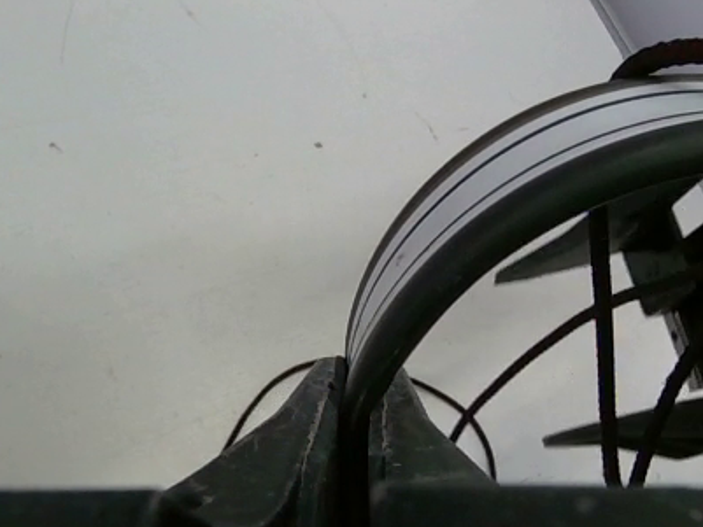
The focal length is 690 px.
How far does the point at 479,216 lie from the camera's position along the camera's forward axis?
0.10 meters

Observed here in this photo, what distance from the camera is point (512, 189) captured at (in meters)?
0.10

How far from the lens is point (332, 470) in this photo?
4.05 inches

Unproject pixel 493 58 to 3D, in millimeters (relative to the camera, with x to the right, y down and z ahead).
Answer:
(144, -206, 698)

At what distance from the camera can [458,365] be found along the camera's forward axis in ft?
1.82

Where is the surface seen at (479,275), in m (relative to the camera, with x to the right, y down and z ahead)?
(0.020, 0.002, 0.105)

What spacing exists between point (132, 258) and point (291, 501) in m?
0.47

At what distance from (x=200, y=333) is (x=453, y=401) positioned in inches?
7.97

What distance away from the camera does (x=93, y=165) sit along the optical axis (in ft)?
1.75

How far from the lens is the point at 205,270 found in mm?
527

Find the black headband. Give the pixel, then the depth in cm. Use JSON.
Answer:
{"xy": [577, 163], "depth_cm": 10.0}

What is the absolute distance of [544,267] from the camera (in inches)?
14.08

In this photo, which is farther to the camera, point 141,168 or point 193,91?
point 193,91

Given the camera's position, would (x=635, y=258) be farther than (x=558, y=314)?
No

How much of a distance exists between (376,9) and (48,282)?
1.303ft

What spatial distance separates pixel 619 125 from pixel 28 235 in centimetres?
47.8

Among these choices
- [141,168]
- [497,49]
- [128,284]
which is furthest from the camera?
[497,49]

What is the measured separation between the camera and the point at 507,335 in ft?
1.90
